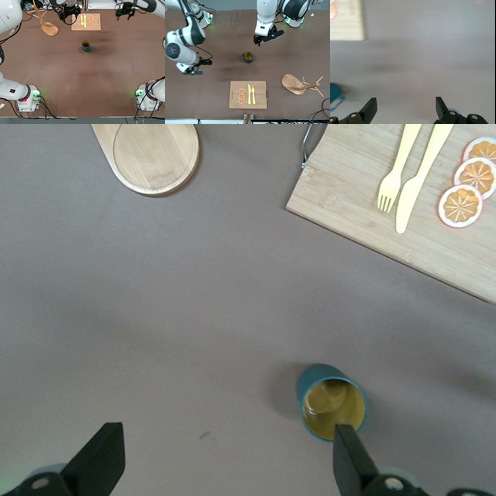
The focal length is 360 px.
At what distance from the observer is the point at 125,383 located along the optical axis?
546 mm

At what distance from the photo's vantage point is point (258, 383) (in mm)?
532

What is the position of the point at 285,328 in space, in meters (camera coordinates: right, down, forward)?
(0.055, 0.027, 0.527)

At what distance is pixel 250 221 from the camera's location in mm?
526

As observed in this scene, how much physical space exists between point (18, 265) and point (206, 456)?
1.361 feet

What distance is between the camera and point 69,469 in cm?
11.7

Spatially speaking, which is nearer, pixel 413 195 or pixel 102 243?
pixel 413 195

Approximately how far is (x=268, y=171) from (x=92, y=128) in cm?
27.6

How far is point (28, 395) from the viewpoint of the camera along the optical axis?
55.7 cm

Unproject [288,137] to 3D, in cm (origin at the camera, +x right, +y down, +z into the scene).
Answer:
(5.8, -25.3, 51.8)

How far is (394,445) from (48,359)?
0.543m

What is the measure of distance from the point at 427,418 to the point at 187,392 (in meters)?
0.357

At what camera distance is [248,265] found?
528 mm

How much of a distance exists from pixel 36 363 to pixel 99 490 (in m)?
0.508

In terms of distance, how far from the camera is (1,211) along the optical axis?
550 millimetres

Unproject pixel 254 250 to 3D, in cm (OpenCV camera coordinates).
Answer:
(0.9, -8.8, 52.7)

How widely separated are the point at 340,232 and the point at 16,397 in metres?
0.558

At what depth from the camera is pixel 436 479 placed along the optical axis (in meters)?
0.519

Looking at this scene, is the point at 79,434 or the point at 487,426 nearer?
the point at 487,426

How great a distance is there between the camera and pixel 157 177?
0.524 metres

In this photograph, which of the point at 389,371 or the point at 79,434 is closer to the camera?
the point at 389,371
